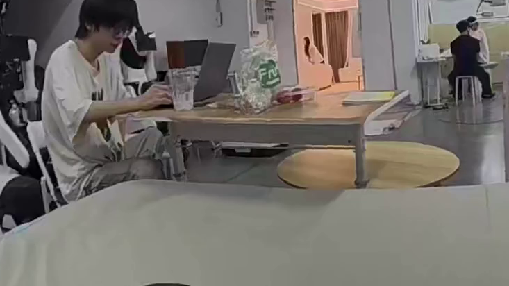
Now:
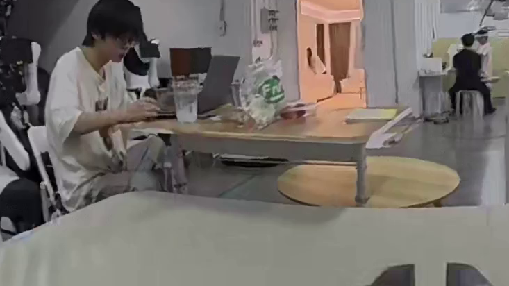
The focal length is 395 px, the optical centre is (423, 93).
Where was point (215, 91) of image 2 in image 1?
[212, 80]
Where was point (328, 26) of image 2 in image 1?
[324, 16]
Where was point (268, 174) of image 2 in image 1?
[268, 163]
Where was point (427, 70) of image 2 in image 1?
[425, 56]
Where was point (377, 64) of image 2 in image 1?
[374, 51]
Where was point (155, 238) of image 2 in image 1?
[154, 224]
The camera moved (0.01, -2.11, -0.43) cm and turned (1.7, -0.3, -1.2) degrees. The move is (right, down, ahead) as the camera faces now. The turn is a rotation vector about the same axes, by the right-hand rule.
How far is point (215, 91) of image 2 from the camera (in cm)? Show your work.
Match in image 1: (212, 80)
Lens distortion: too large to triangulate
Depth ≈ 129.8 cm
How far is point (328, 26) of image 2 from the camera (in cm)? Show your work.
Match in image 1: (324, 16)
Lens distortion: small
Without the rotation = (324, 16) rotated by (-1.7, 0.3, 1.2) degrees = (328, 26)
Disparity in x = 328 − 328 = 0 px, too small to triangulate
Depth ≈ 663.2 cm
